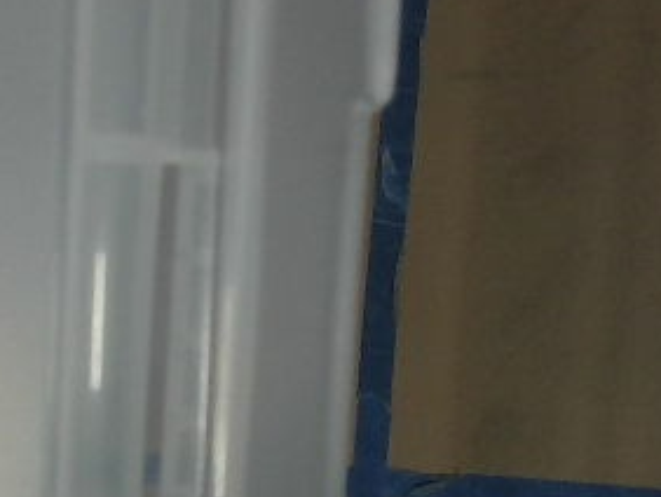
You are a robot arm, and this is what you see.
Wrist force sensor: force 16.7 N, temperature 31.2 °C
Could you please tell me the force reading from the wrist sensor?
16.7 N
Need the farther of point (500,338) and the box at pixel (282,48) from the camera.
Point (500,338)
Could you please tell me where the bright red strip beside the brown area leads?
The strip is blue, not red.
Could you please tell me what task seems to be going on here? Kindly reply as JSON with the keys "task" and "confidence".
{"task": "unclear; the camera is close to a translucent plastic object, with no clear action visible", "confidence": "low"}
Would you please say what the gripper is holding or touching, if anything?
Nothing that can be seen; no gripper is clearly visible.
